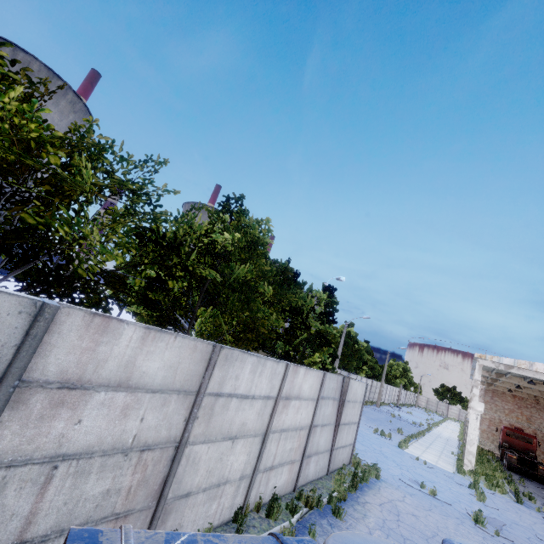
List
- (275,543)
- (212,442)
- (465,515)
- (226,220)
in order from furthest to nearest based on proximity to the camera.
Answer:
(465,515)
(226,220)
(212,442)
(275,543)

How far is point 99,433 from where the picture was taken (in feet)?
12.5

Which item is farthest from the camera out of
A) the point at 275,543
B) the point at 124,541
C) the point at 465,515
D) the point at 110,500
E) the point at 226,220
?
the point at 465,515

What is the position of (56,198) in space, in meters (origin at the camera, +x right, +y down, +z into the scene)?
(-3.36, -1.15, 4.24)

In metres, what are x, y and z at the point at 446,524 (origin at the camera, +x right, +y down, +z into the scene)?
(6.36, 9.20, 9.90)

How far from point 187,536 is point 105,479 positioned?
362cm

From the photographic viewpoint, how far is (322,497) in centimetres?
884

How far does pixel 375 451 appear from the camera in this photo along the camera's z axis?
1655 centimetres

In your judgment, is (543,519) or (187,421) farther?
(543,519)

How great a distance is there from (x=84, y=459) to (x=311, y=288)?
12.1m

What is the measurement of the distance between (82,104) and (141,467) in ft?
287

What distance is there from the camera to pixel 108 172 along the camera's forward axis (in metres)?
5.28

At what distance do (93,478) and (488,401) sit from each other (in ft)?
150

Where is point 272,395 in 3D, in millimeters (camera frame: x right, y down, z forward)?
(11, 3188, 7012)

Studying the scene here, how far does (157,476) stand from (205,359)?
201 centimetres

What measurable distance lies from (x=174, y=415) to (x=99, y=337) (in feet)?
6.77

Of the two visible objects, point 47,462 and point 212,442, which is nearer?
point 47,462

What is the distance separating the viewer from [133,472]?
4277 mm

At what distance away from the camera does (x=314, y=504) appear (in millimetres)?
7598

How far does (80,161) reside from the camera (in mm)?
4898

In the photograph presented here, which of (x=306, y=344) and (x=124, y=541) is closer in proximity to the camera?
(x=124, y=541)

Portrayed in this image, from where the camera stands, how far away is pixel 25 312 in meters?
2.93

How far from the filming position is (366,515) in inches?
341
